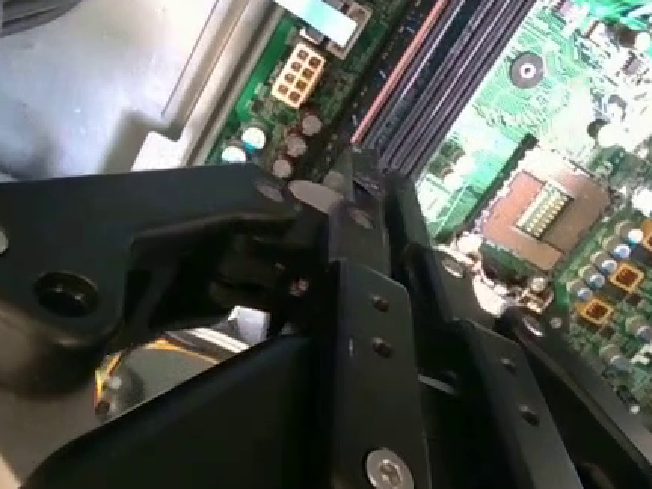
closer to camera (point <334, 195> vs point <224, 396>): point <224, 396>
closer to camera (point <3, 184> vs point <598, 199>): point <3, 184>
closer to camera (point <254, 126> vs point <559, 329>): point <254, 126>
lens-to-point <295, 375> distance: 82 mm
